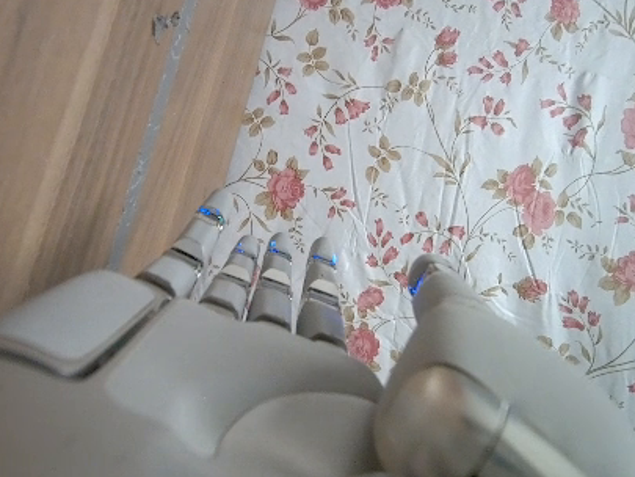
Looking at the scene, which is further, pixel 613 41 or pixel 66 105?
pixel 613 41

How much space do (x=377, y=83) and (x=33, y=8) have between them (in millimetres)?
489

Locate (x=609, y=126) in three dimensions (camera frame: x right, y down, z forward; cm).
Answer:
(42.8, -15.4, 57.7)

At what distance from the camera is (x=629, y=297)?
559mm

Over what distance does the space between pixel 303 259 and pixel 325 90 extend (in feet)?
0.78

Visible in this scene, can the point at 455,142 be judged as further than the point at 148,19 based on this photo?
Yes

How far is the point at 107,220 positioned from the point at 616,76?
72.3 centimetres

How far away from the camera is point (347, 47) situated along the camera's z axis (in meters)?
0.54

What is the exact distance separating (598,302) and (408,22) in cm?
47.2

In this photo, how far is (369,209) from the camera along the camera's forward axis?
0.53m

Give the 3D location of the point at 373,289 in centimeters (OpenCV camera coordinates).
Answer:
(7.9, 6.9, 51.7)

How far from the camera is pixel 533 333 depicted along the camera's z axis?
0.54m

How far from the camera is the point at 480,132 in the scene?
55.5cm

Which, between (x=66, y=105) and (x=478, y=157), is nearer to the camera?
(x=66, y=105)

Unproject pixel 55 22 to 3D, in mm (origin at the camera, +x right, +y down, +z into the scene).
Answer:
(-101, -77, 123)

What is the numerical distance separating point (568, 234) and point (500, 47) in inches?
10.92

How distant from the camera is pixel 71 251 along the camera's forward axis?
169 millimetres

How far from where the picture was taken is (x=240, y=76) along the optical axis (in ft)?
1.45

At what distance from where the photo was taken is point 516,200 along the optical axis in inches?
21.83

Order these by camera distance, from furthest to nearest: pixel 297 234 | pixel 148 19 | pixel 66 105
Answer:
pixel 297 234 > pixel 148 19 > pixel 66 105

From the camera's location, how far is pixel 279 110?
0.52m

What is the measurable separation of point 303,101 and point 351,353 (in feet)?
1.15

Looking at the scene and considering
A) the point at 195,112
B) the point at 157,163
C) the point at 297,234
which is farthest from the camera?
the point at 297,234
